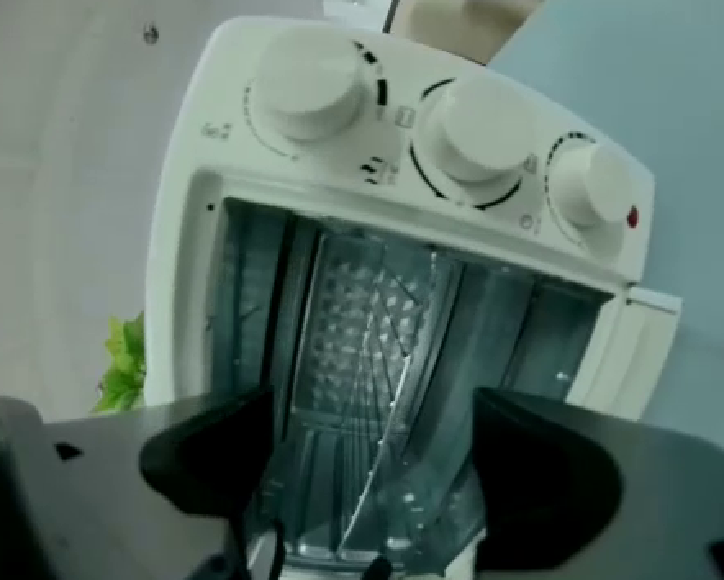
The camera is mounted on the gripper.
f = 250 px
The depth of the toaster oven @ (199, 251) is 91 mm.
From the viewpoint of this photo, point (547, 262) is 95 mm away.
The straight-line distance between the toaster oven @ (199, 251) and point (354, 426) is 386 mm.
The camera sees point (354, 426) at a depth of 388 mm.
